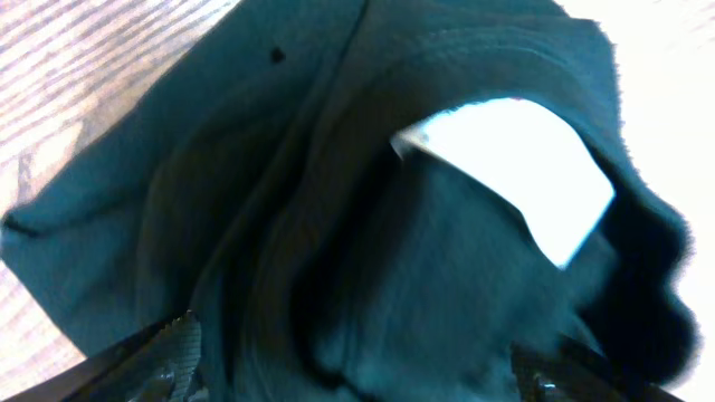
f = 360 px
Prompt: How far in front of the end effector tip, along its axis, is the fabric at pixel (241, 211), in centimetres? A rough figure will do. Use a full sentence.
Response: Counting only the direction the gripper points, the fabric at pixel (241, 211) is ahead of the jaw tips by 7 cm.

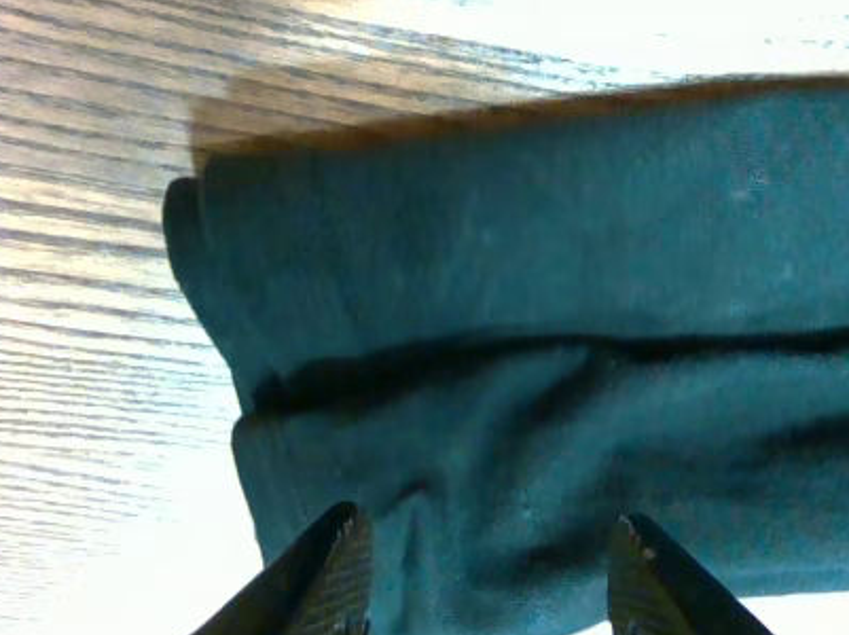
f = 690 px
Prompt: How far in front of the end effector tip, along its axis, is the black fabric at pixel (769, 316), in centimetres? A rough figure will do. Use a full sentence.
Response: Counting only the direction the gripper points, the black fabric at pixel (769, 316) is ahead of the jaw tips by 5 cm.

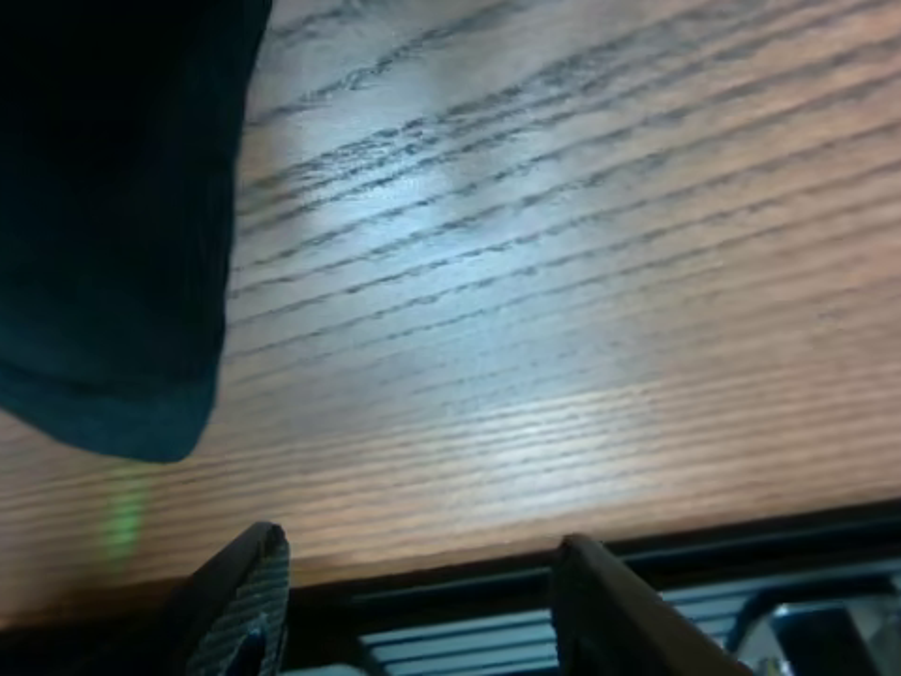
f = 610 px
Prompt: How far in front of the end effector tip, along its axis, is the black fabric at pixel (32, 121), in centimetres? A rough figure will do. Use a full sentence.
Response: Counting only the direction the gripper points, the black fabric at pixel (32, 121) is ahead of the jaw tips by 2 cm.

